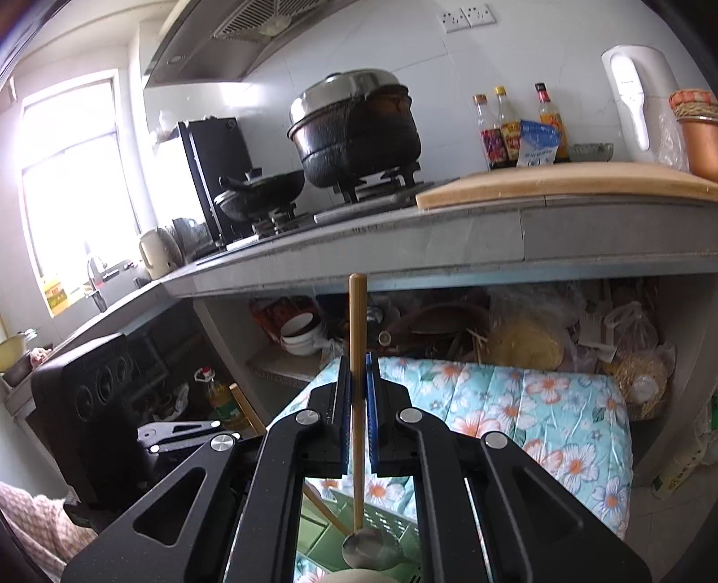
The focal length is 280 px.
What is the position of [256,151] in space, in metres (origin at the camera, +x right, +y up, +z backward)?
(-0.465, 0.674, -1.101)

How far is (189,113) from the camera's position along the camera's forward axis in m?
1.045

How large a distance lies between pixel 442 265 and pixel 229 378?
1.143m

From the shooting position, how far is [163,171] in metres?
1.127

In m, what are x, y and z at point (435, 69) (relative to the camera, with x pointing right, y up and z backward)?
(0.242, 0.690, -0.602)

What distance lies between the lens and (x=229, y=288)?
606 mm

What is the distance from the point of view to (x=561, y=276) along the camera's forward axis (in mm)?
275

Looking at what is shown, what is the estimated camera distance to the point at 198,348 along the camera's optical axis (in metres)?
1.309

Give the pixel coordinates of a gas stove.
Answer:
(359,189)

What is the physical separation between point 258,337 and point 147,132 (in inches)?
53.50

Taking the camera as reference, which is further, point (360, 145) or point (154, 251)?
point (154, 251)

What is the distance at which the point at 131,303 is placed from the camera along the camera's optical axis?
2.639 feet

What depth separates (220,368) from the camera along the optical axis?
1.150 metres

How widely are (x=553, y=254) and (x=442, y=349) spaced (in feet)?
1.205

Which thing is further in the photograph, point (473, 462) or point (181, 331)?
point (181, 331)

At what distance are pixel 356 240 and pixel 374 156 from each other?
0.210 metres

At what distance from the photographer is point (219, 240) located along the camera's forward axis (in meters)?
1.027

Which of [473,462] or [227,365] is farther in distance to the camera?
[227,365]
